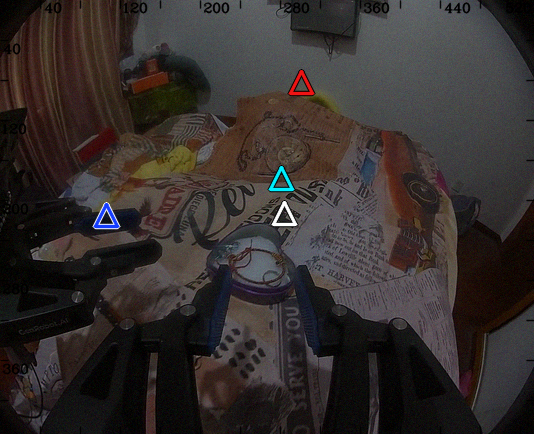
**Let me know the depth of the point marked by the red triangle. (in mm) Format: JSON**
{"answer_mm": 1150}

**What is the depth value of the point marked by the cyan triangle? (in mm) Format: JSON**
{"answer_mm": 519}

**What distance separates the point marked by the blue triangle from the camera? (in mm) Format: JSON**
{"answer_mm": 128}

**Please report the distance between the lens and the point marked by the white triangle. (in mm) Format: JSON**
{"answer_mm": 315}

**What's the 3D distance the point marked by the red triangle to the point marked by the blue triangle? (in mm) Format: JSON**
{"answer_mm": 1436}

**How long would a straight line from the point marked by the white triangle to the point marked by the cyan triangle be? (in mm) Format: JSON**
{"answer_mm": 227}

